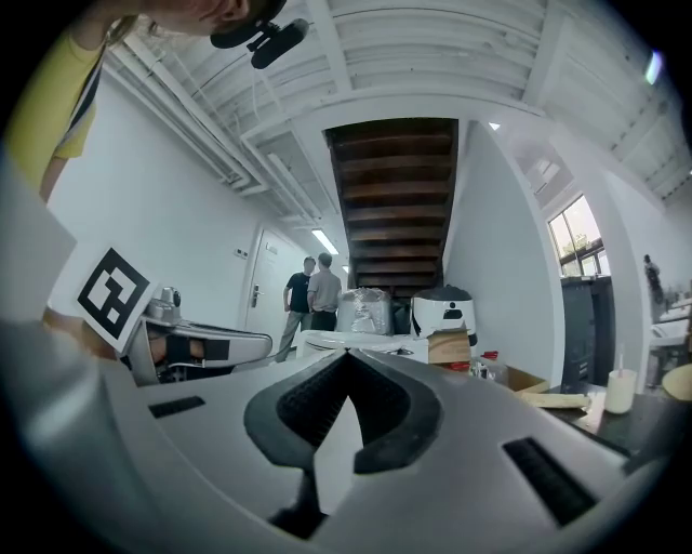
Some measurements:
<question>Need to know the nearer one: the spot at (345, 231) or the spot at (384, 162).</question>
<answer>the spot at (384, 162)</answer>
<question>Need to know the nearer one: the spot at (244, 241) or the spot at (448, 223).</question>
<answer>the spot at (448, 223)</answer>
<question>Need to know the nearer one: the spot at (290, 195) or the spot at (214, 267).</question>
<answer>the spot at (214, 267)</answer>
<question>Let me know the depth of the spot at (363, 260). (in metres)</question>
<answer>2.55 m</answer>
